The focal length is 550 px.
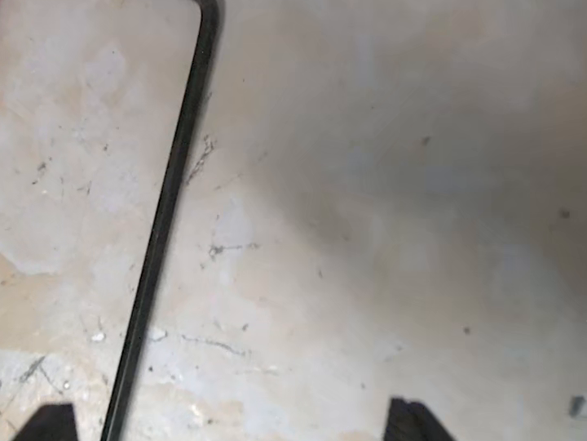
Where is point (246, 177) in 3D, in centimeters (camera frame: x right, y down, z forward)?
(-1.5, -1.3, 17.5)

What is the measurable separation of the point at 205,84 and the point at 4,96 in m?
0.069

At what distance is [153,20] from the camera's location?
0.559ft

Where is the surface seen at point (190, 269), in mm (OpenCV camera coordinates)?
(-33, 14, 176)

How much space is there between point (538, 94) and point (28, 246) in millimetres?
166

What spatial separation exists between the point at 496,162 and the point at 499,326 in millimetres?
45

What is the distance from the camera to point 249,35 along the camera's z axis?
0.172 m

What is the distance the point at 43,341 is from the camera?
0.575ft

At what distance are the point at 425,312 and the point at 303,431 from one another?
1.95 inches

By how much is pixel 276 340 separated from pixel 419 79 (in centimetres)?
8.7

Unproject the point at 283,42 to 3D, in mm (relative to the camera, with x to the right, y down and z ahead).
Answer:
(-3, -54, 172)

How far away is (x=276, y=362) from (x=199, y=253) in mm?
38

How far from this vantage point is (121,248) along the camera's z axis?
0.174m

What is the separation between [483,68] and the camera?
6.90 inches

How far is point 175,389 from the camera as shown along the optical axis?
0.178m

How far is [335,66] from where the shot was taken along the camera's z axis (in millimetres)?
174

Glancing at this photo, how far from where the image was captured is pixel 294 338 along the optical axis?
17.8 centimetres

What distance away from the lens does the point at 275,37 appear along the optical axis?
172 mm
